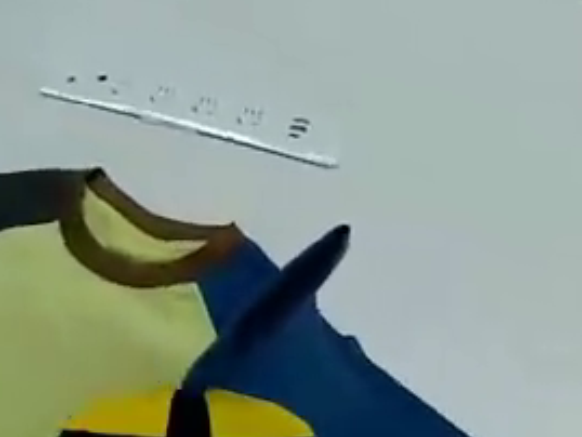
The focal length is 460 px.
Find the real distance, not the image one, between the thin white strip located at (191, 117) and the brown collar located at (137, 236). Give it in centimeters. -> 13.2
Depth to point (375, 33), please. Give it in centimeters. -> 49.1
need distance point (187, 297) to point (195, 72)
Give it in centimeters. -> 24.4
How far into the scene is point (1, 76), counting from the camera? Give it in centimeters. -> 40.6
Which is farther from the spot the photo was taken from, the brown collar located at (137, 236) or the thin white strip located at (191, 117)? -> thin white strip
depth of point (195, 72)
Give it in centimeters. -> 42.1
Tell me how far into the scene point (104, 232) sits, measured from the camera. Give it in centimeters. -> 29.3
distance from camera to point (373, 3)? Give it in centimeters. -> 54.3
